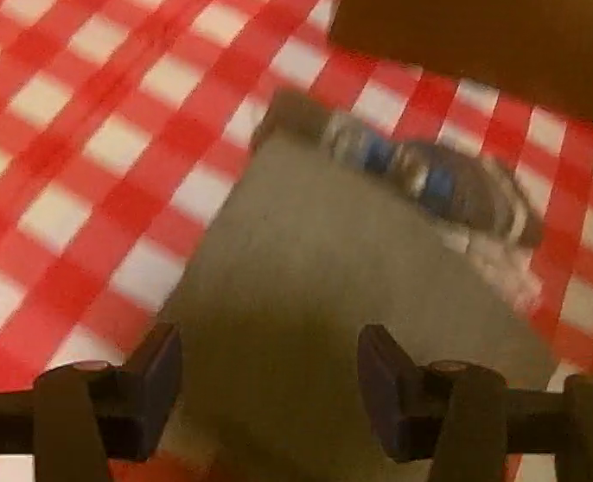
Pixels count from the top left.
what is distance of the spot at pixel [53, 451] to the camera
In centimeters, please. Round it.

8 cm

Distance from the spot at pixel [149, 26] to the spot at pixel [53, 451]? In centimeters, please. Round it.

33 cm

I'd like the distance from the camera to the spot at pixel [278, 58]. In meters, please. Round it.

0.38 m

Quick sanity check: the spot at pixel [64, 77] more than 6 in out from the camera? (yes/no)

yes

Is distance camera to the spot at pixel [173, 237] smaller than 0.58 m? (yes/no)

yes

